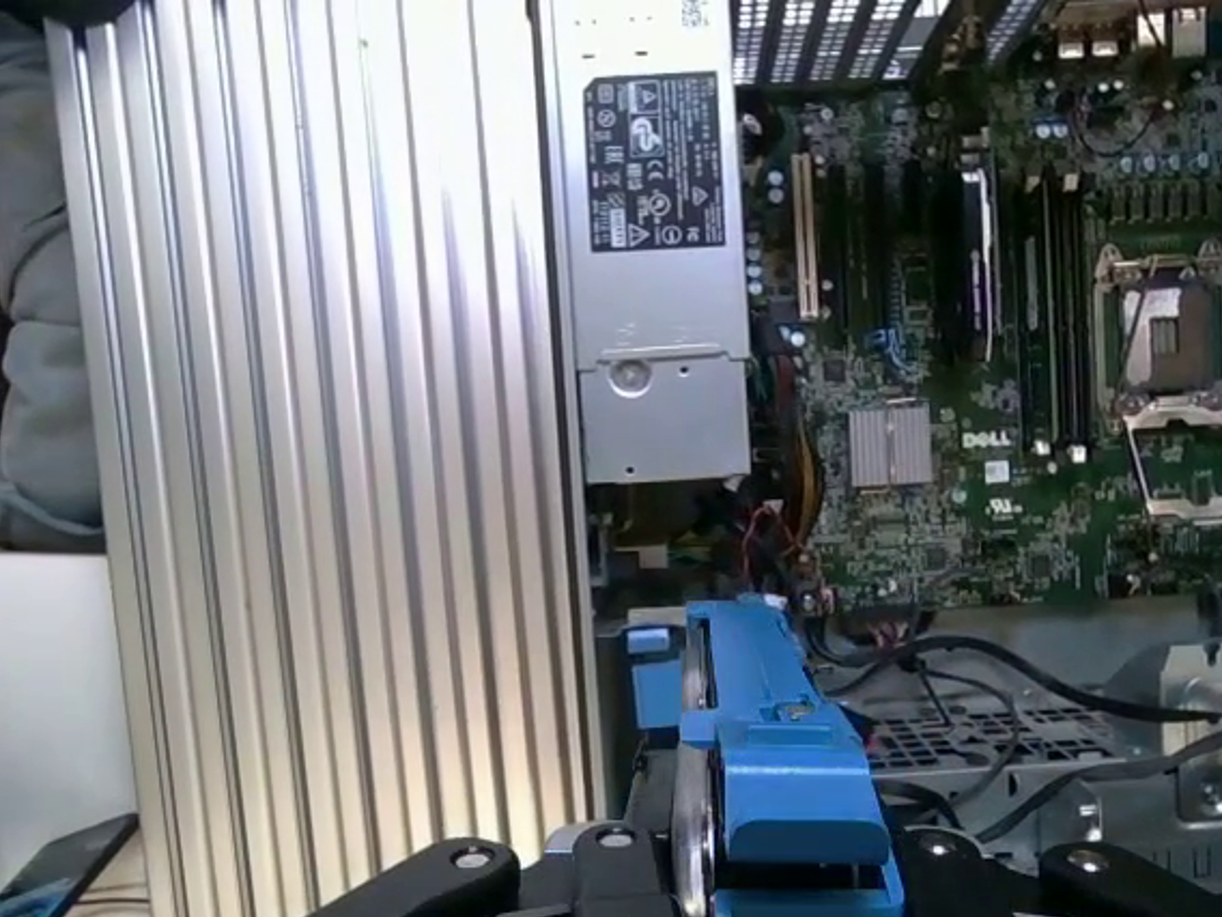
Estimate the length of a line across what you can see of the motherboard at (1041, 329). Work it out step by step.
Physical size ≈ 29.9 cm
Opposite edges: (1032, 47), (1051, 602)
Apparent size = √((1051 - 1032)² + (602 - 47)²) = 555 px
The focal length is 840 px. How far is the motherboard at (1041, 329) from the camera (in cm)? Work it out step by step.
Depth = focal length × physical size / apparent size = 840 × 29.9 / 555 = 45.3 cm
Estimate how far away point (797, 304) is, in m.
0.453
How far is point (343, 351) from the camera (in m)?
0.482
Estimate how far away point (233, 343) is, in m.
0.482
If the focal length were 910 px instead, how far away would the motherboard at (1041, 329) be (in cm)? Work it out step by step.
Depth = focal length × physical size / apparent size = 910 × 29.9 / 555 = 49.0 cm
